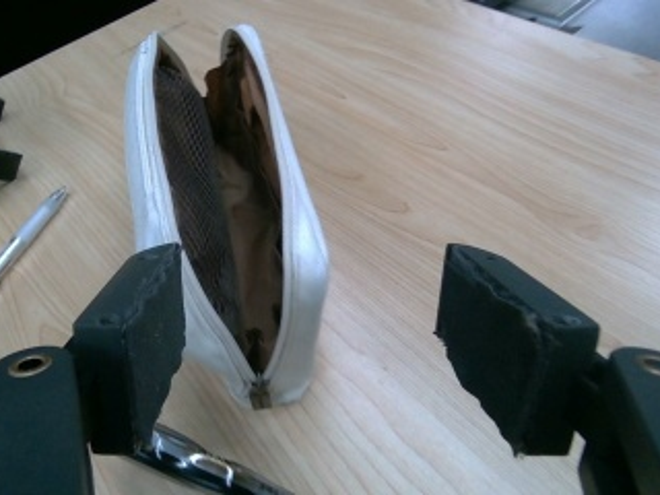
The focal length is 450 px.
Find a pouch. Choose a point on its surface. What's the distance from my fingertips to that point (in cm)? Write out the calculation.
Where the fingertips would meet: at (310, 273), depth: about 11.2 cm
Pouch: at (219, 196), depth: about 24.7 cm
Ahead = object depth - fingertip depth = 24.7 - 11.2 = 13.5 cm
Right of the fingertips: about -3.9 cm
Down from the fingertips: about -3.4 cm
Total distance = sqrt(ahead^2 + right^2 + down^2) = sqrt(13.5^2 + (-3.9)^2 + (-3.4)^2) = 14.5 cm
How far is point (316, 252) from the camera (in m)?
0.163
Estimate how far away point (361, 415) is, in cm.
22.1
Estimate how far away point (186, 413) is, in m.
0.232
